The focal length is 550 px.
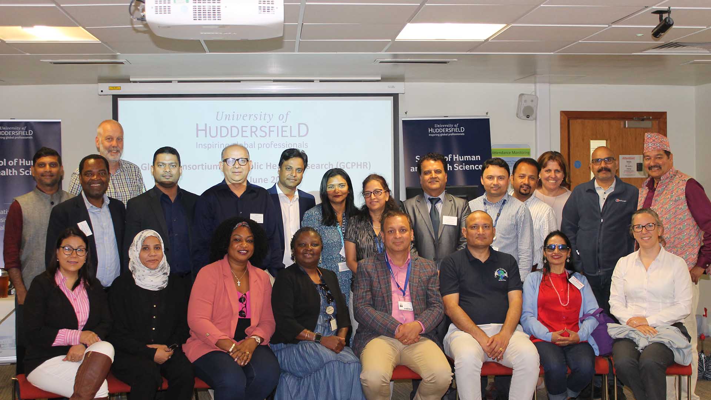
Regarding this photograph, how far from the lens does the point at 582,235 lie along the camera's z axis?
14.0ft

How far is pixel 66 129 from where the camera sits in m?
6.42

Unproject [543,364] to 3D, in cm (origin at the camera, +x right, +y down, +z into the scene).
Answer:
(119, 104, 349)

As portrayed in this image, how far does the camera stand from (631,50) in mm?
5328

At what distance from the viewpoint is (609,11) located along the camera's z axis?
13.5 feet

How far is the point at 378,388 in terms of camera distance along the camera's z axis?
3312mm

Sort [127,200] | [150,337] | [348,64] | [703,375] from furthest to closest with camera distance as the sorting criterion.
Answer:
1. [348,64]
2. [703,375]
3. [127,200]
4. [150,337]

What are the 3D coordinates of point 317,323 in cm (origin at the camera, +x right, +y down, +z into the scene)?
(-25, 81, 362)

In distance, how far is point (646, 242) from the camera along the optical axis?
371cm

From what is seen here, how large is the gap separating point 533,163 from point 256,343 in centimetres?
241

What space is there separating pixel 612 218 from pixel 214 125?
417 cm

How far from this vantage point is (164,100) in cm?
615

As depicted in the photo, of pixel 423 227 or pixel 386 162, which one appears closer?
pixel 423 227

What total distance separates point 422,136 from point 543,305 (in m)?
3.31

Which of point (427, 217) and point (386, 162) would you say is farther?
point (386, 162)

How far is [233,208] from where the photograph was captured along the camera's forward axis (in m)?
3.99

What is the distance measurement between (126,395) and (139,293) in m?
1.38

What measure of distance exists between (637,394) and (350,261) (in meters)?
2.01

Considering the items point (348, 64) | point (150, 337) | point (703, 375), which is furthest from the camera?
point (348, 64)

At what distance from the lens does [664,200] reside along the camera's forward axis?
438cm

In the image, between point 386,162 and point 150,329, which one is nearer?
point 150,329

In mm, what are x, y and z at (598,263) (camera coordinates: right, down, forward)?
(1844, 478, 4191)

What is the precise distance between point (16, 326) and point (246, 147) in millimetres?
2900
